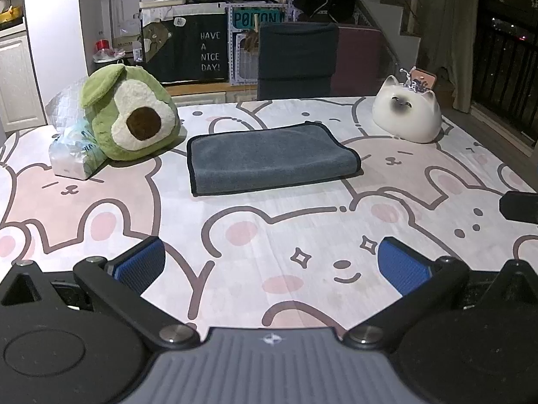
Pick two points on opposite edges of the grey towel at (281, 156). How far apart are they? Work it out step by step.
Actual span ≈ 30.2 cm
Edges: (188, 168), (349, 148)
Apparent span = √((349 - 188)² + (168 - 148)²) = 162 px
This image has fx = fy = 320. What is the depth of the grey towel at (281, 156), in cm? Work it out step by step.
Distance from the camera = focal length · actual span / apparent span = 320 · 30.2 / 162 = 59.7 cm
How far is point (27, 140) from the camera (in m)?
0.632
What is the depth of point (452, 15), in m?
2.597
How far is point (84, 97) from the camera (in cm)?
51.7
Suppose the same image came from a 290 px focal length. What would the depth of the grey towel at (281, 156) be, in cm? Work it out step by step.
Distance from the camera = focal length · actual span / apparent span = 290 · 30.2 / 162 = 54.1 cm
